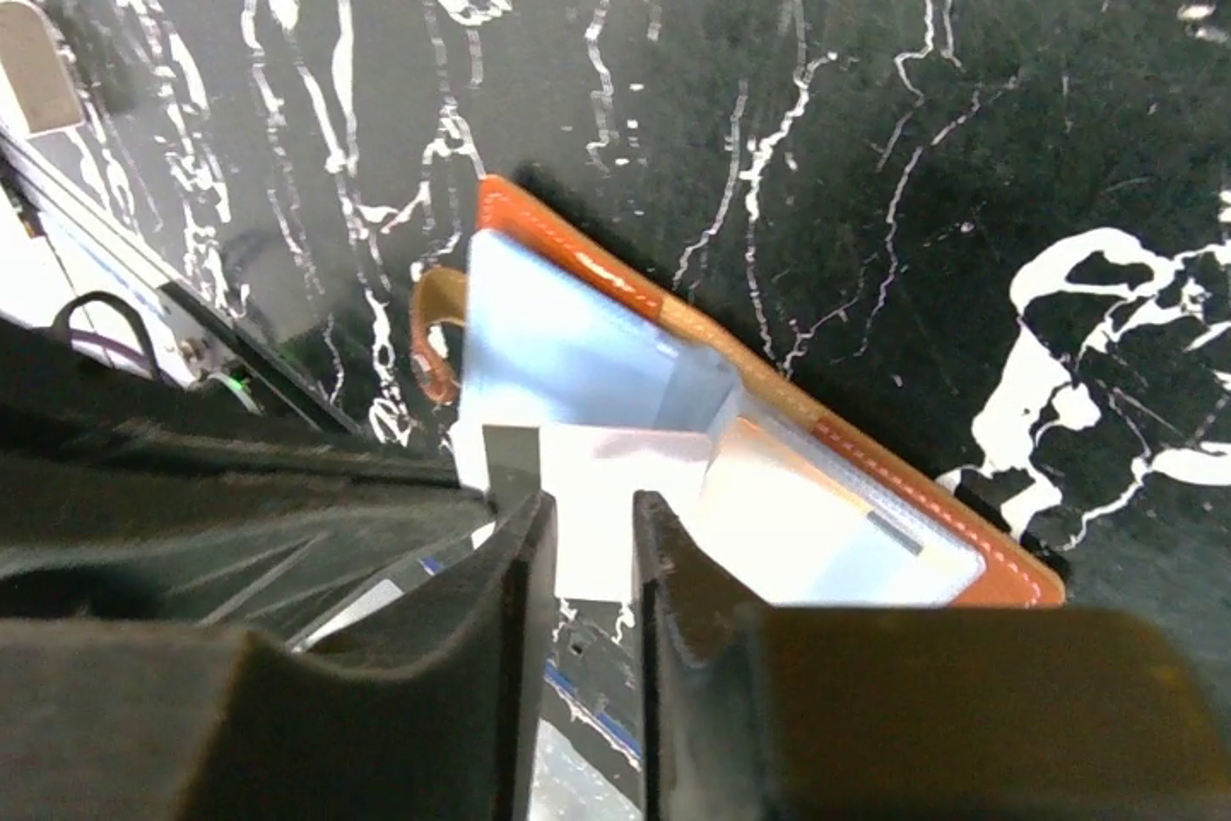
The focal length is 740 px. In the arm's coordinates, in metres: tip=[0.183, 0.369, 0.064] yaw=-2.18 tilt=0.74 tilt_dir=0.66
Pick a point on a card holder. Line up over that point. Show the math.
Card holder: at (1018, 582)
Where the gripper would land: (638, 467)
Gap right in the image ≈ 0.073 m
Gap up in the image ≈ -0.010 m
Image right, in the arm's axes = (cos(yaw), sin(yaw)) = (cos(-2.18), sin(-2.18)) = (-0.572, -0.820)
Image up, in the arm's axes = (-sin(yaw), cos(yaw)) = (0.820, -0.572)
Move = gap right · image right + gap up · image up = 0.073 · (-0.572, -0.820) + (-0.010) · (0.820, -0.572) = (-0.050, -0.054) m
New position = tip + move = (0.183, 0.369) + (-0.050, -0.054) = (0.133, 0.315) m
Distance to move = √((-0.050)² + (-0.054)²) = 0.074 m
Already lined up (within 0.02 m)? 0.074 ≥ 0.02, so no
